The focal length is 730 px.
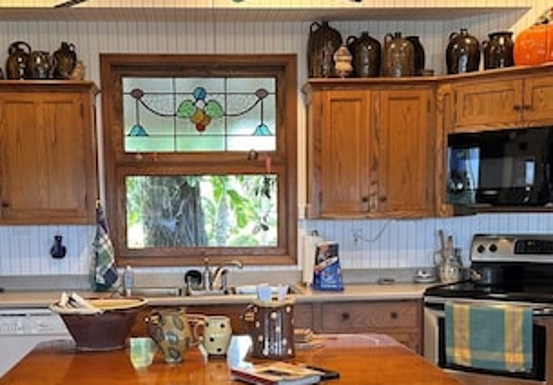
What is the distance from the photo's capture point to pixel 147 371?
2.13 meters

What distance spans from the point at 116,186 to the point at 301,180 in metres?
1.20

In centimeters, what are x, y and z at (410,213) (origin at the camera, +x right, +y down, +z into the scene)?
(80, 13, 444)

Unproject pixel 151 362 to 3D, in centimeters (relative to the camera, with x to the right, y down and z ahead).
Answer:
(-39, 53, 223)

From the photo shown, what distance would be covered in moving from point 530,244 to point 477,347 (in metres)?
0.86

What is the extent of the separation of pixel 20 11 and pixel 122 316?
251 cm

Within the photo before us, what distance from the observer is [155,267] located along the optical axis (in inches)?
185

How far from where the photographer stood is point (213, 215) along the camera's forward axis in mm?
4822

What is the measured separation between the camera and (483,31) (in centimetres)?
470

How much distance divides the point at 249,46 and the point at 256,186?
89cm

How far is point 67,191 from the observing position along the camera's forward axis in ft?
14.1

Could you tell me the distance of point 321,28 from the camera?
4.54 metres

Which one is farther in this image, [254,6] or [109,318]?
[254,6]

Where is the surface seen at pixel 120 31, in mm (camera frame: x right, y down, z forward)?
(-981, -995, 4633)

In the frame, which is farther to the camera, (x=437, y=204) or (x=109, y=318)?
(x=437, y=204)

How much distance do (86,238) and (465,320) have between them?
7.79 feet

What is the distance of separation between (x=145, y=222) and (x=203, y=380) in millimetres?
2836

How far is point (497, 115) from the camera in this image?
166 inches

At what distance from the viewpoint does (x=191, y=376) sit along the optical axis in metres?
2.06

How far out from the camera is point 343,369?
7.04 ft

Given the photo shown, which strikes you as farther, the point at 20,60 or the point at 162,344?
the point at 20,60
